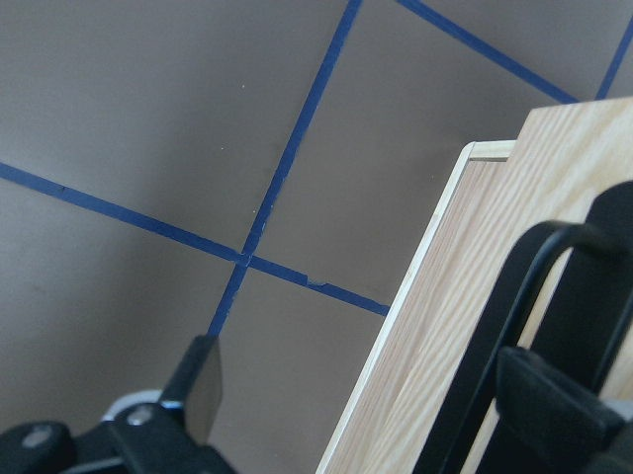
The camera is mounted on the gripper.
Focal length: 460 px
- Depth estimate for the surface at 238,261, please. (in centimeters) Answer in a sentence.
- I'd estimate 36.2 cm.
- Depth estimate for the surface at 538,61, please. (in centimeters) Answer in a sentence.
- I'd estimate 39.3 cm.
- Depth estimate for the surface at 510,54, please. (in centimeters) Answer in a sentence.
- I'd estimate 38.6 cm.
- Depth estimate for the surface at 71,324, please. (in centimeters) Answer in a sentence.
- I'd estimate 34.1 cm.
